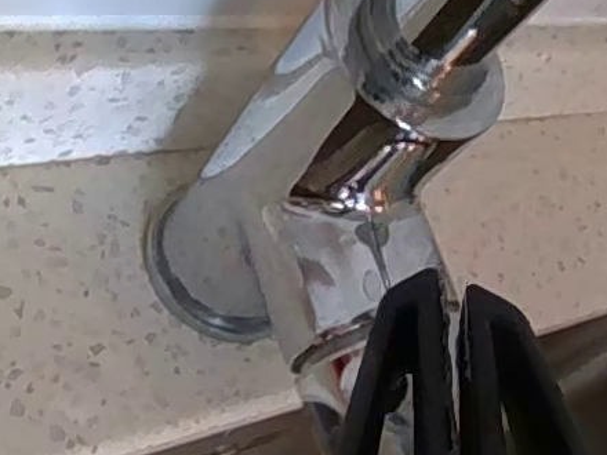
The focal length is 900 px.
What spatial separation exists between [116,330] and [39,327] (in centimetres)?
2.2

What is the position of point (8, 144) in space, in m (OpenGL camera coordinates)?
(-0.086, 0.024, -0.273)

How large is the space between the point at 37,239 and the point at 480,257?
172 millimetres

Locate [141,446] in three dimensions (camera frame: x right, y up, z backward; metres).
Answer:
(-0.047, -0.064, -0.257)

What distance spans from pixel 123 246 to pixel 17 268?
34mm

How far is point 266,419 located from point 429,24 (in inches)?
5.31

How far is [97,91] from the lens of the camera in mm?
268

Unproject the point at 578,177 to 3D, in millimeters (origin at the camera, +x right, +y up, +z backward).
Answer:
(128, 23, -416)

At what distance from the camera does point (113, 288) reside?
277 millimetres

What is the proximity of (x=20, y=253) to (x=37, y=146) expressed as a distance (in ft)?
0.11

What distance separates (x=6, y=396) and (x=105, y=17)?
0.11m

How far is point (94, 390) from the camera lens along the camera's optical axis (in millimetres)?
259

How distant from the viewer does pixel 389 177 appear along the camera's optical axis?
0.23 meters

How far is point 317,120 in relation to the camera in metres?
0.24

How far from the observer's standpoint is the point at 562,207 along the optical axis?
1.311 feet

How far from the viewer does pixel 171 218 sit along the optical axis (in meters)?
0.29

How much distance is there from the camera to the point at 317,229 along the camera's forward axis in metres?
0.25

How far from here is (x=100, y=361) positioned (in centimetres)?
26.4
